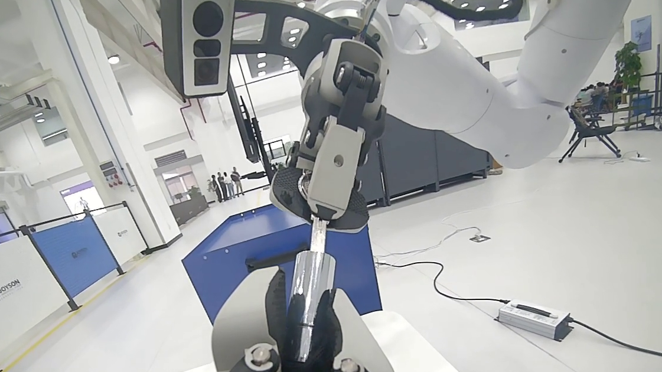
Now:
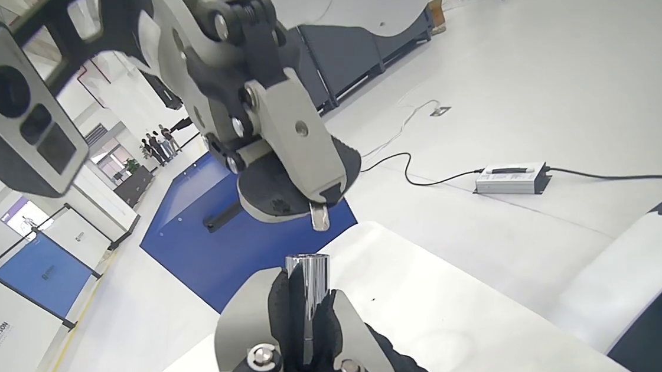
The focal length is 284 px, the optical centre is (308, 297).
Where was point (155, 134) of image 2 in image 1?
[224, 175]
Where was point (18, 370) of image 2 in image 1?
[5, 329]
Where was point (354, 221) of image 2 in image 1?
[379, 307]
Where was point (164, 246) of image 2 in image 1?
[201, 269]
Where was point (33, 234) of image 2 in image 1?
[82, 215]
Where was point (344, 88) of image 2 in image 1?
[399, 193]
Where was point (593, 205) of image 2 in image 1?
[609, 367]
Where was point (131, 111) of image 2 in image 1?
[213, 150]
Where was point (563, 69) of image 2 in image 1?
[602, 235]
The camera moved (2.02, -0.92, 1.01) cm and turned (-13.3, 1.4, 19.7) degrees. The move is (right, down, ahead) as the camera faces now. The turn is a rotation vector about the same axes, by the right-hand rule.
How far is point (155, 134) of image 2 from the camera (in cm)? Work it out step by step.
In image 1: (224, 175)
Lens distortion: small
With the camera's turn undone = (224, 175) rotated by (13.3, -1.4, -19.7) degrees = (152, 131)
Shift in x = 152 − 155 = -3 px, too small to triangulate
Depth ≈ 607.0 cm
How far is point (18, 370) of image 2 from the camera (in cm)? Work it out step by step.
In image 1: (5, 329)
Lens distortion: too large to triangulate
Depth ≈ 273.7 cm
